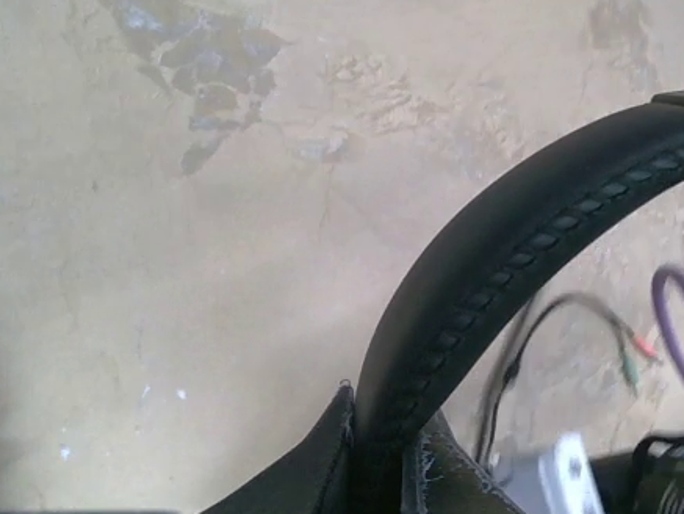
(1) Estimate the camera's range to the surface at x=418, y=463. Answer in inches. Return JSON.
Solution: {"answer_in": 3.8}
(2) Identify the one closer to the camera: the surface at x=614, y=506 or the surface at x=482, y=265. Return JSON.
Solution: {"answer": "surface at x=482, y=265"}
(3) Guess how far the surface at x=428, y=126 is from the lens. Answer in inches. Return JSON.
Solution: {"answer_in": 20.7}
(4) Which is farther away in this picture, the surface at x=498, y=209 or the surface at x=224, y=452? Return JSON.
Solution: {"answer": "surface at x=224, y=452"}
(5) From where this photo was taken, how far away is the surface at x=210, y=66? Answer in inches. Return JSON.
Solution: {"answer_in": 18.1}
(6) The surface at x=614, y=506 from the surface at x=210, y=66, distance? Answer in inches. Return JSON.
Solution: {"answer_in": 14.4}
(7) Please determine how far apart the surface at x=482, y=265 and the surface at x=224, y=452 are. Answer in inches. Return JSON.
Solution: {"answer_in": 15.2}
